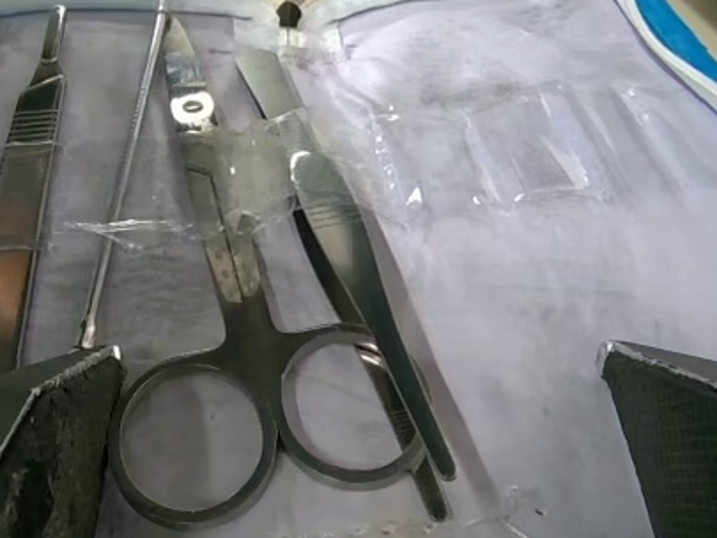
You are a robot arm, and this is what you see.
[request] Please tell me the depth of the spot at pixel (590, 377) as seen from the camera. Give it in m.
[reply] Maybe 0.098 m.
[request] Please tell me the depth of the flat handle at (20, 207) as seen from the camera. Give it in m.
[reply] Maybe 0.117 m.
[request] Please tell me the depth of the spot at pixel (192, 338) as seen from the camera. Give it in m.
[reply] Maybe 0.101 m.
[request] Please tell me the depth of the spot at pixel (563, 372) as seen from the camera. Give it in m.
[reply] Maybe 0.098 m.
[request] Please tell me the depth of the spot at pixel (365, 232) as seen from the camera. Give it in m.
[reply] Maybe 0.115 m.
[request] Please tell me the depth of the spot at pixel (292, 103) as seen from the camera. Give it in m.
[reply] Maybe 0.139 m.
